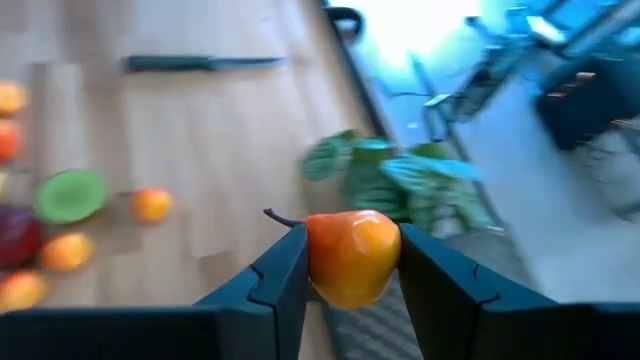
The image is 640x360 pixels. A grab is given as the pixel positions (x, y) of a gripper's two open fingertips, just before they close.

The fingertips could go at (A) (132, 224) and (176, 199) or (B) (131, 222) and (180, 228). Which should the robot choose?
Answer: A

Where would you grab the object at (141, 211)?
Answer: [[122, 215], [180, 205]]

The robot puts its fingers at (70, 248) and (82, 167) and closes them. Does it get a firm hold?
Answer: Yes

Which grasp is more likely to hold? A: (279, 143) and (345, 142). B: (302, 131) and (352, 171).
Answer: B

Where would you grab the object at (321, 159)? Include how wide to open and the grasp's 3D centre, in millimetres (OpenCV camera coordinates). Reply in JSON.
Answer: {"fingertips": [[299, 147], [343, 170]], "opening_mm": 58, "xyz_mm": [-5, -24, 371]}

